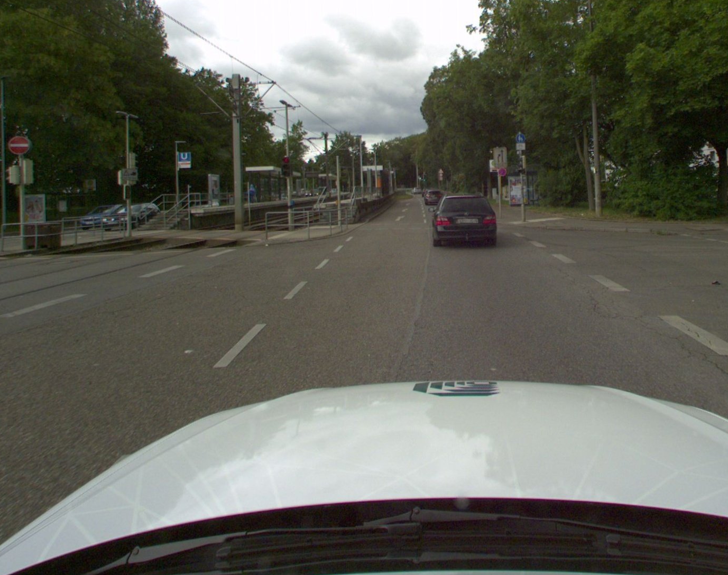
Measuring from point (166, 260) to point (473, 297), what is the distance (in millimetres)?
8233

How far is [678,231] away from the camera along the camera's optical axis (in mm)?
15443

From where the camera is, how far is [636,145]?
62.8 feet

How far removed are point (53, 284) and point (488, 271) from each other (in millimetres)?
7772

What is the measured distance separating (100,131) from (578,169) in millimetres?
34367

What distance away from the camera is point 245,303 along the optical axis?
7.69 metres

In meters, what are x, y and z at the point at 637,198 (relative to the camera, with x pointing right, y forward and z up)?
(11.43, 19.63, 3.51)

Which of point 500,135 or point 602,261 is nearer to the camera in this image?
point 602,261

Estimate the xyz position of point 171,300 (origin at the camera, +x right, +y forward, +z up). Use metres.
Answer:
(-2.68, 8.11, -0.12)

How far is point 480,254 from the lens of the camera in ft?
38.9

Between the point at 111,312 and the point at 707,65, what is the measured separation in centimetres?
1712

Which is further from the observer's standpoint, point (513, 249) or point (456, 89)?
point (456, 89)

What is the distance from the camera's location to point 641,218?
1979 cm

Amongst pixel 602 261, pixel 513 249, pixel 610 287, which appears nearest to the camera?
pixel 610 287

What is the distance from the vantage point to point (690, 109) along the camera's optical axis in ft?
48.3

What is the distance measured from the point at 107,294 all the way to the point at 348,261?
454 centimetres

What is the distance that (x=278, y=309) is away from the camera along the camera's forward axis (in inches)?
280

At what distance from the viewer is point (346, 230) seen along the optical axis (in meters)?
20.7

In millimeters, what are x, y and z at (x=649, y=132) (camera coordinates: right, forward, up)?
(10773, 17259, 5585)

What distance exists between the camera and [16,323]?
707cm

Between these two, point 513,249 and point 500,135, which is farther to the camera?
point 500,135

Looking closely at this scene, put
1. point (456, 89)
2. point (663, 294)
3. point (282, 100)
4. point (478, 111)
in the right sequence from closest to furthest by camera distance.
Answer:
point (663, 294), point (282, 100), point (478, 111), point (456, 89)

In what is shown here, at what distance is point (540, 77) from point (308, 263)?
18.0 meters
